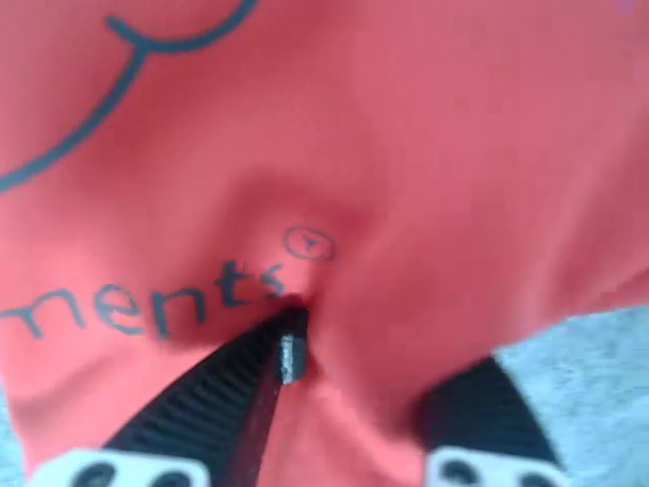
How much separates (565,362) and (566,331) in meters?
0.02

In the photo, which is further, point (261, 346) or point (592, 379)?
point (592, 379)

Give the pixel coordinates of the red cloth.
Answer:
(406, 152)

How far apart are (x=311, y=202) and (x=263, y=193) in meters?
0.01

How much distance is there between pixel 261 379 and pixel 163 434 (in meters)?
0.02

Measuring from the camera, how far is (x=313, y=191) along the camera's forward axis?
0.11 metres

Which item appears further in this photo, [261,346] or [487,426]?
[261,346]

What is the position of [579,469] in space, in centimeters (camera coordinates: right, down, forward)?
(9.1, 8.4, 17.1)

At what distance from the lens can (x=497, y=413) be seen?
0.293ft

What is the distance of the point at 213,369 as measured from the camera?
10.0 cm

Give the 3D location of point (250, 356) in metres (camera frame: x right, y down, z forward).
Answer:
(-0.019, 0.026, 0.105)

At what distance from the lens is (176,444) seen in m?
0.08

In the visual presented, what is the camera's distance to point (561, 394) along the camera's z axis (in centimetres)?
14.3

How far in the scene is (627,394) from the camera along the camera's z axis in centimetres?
14.7

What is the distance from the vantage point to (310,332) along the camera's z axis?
4.79 inches

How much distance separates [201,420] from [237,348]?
2.1 cm

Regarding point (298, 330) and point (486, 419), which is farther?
point (298, 330)

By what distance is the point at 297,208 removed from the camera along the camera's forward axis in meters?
0.11
